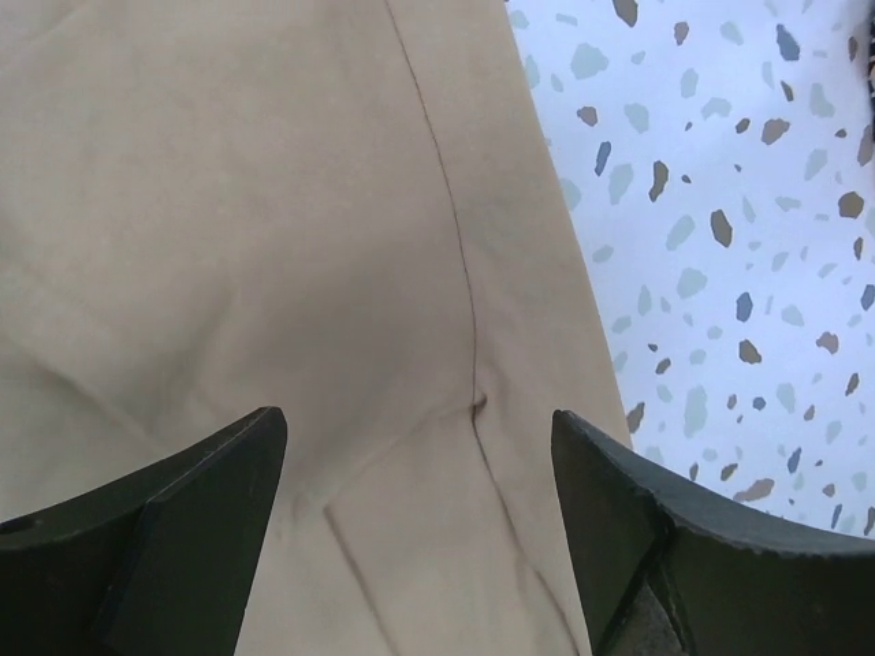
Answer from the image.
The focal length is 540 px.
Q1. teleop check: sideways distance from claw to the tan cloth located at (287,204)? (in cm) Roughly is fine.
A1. Left by 5 cm.

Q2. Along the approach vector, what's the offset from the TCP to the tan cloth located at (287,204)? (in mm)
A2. ~88 mm.

